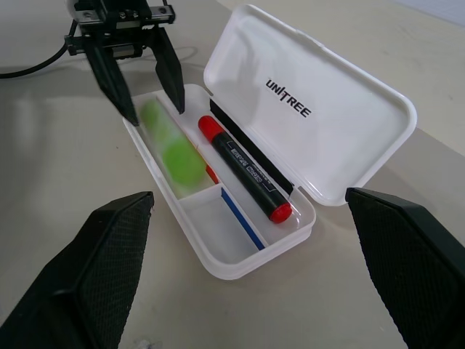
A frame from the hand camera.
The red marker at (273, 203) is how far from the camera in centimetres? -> roughly 20.3 cm
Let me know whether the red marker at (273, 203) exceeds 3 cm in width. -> no
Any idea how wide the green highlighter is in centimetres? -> roughly 2.6 cm
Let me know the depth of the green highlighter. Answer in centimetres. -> roughly 24.0 cm
